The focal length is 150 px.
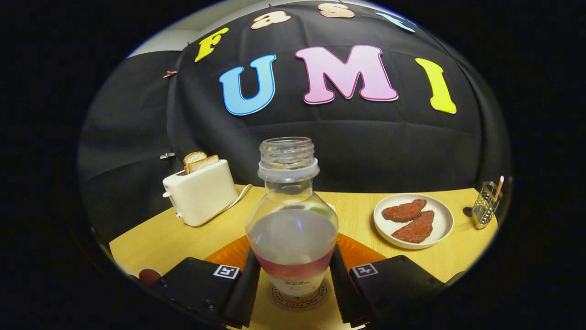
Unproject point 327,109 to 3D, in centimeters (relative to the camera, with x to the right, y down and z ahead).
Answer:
(10.3, -23.7, 46.0)

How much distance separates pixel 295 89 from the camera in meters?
0.47

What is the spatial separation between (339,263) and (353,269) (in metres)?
0.02

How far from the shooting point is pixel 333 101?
1.452ft

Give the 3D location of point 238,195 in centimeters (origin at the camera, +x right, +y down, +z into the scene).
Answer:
(-20.0, 9.5, 47.8)

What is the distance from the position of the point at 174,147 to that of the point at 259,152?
779 mm

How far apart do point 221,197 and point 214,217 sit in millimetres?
76

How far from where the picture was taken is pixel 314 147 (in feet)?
1.70

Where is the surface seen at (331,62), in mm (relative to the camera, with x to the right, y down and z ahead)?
(122, -446, 387)

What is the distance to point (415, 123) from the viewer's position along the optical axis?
1.208ft

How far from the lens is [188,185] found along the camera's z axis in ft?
0.98

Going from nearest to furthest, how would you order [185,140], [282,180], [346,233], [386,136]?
[282,180]
[346,233]
[386,136]
[185,140]

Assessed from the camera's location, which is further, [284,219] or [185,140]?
[185,140]

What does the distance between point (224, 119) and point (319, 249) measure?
71.6 cm

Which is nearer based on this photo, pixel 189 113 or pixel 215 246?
pixel 215 246

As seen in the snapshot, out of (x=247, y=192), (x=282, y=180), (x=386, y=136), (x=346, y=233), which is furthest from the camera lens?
(x=247, y=192)

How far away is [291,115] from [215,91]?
45.6cm

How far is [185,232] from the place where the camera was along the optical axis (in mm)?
305

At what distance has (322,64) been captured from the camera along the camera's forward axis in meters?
0.40

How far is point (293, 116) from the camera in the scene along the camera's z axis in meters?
0.51

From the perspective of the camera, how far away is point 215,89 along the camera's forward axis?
568mm

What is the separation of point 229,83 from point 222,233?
27.51 inches
